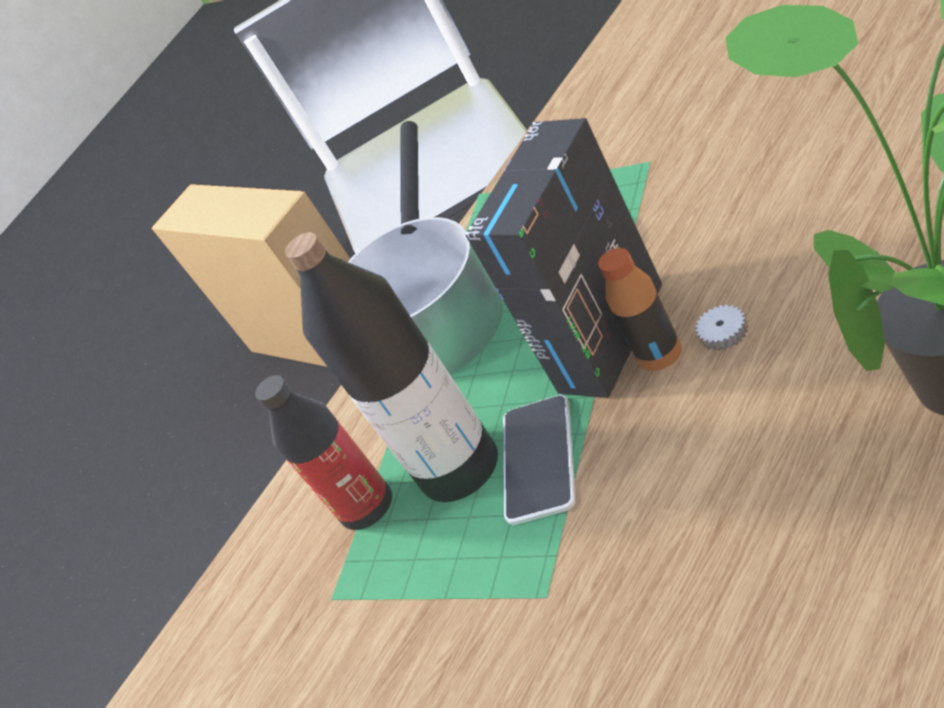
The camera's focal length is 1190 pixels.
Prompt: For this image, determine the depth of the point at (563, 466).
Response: 1.124 metres.

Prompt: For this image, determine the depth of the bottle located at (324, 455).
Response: 1.126 metres.

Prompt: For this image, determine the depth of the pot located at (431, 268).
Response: 1.404 metres.

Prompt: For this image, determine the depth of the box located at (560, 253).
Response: 1.086 metres.

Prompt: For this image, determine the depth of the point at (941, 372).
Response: 0.934 metres.

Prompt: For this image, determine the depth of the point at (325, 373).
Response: 3.019 metres.

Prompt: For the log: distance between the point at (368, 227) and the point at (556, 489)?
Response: 1.493 metres.

